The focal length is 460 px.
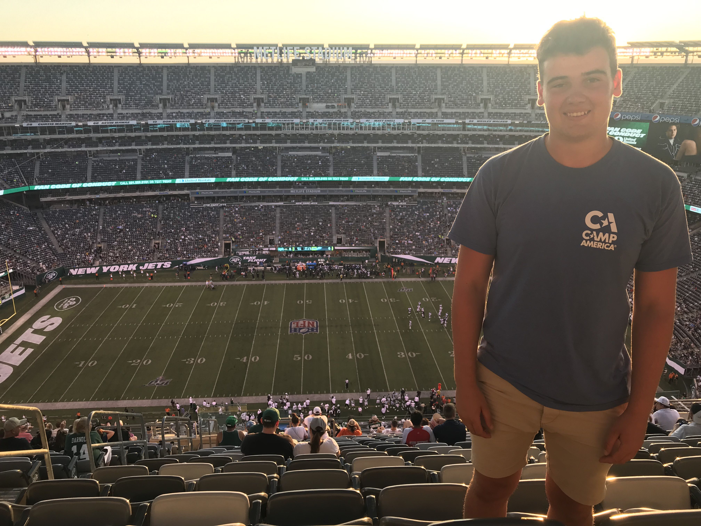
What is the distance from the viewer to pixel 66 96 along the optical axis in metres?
59.2

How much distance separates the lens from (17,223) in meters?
49.2

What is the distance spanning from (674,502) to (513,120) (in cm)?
6369

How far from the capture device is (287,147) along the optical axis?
61594mm

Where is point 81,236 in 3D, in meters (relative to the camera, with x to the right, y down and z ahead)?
(-29.13, -2.91, 50.19)

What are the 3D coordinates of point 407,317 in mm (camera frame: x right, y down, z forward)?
(4588, 4377, 37562)

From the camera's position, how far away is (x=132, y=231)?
51.5 meters

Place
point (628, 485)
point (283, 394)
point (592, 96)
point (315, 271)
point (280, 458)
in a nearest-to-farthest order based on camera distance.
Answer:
point (592, 96) → point (628, 485) → point (280, 458) → point (283, 394) → point (315, 271)

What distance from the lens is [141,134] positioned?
191 feet

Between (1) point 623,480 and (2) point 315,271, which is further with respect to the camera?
(2) point 315,271

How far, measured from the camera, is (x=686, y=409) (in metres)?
18.0

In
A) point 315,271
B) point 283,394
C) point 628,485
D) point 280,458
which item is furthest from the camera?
point 315,271

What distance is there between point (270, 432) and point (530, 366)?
20.1 ft

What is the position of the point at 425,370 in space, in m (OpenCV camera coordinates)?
(4.94, 7.03, 30.39)

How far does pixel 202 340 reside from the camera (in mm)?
34125

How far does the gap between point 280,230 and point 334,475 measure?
4981cm

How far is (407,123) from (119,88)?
1509 inches

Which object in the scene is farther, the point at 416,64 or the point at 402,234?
the point at 416,64

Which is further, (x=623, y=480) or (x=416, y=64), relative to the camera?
(x=416, y=64)

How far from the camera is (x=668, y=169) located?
239 cm

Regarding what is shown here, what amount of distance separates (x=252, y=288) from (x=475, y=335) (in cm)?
4140

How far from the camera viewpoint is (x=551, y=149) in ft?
8.09

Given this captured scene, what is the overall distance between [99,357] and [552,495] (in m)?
35.0
